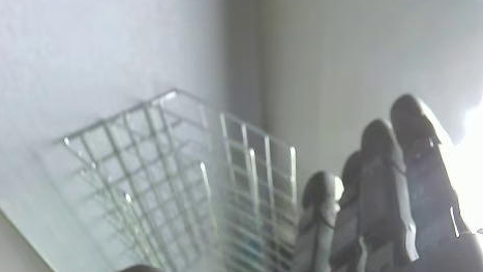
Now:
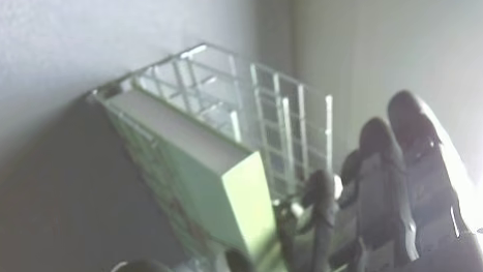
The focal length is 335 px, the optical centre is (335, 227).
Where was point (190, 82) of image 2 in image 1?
[161, 126]
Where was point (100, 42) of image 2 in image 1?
[74, 94]
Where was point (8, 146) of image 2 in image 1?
out of view
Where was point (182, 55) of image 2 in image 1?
[153, 102]
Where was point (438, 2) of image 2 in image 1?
[392, 62]
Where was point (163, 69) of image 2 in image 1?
[135, 116]
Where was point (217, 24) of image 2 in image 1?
[188, 73]
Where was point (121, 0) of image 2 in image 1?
[96, 56]
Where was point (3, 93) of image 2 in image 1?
out of view
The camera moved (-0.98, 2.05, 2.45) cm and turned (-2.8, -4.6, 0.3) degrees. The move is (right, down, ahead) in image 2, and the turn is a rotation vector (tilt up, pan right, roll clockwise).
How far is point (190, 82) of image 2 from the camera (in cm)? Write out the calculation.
Same point in image 1: (161, 126)
Lens distortion: small
Corrected for the turn = (161, 126) rotated by (2.8, 4.6, -0.3) degrees = (191, 113)
Disparity in y = 113 − 82 = 31 px
Pixels from centre = 113 − 227 = -114 px
Depth = (focal length × move down − pixels from centre × move ahead) / disparity = (335 × 2.05 − (-114) × 2.45) / 31 = (686.75 − (-279.3)) / 31 = 966.05 / 31 = 31.2 cm
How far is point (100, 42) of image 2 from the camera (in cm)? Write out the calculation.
Same point in image 1: (74, 94)
Lens distortion: small
Corrected for the turn = (74, 94) rotated by (2.8, 4.6, -0.3) degrees = (109, 84)
Disparity in y = 84 − 42 = 42 px
Pixels from centre = 84 − 227 = -143 px
Depth = (focal length × move down − pixels from centre × move ahead) / disparity = (335 × 2.05 − (-143) × 2.45) / 42 = (686.75 − (-350.35)) / 42 = 1037.1 / 42 = 24.7 cm
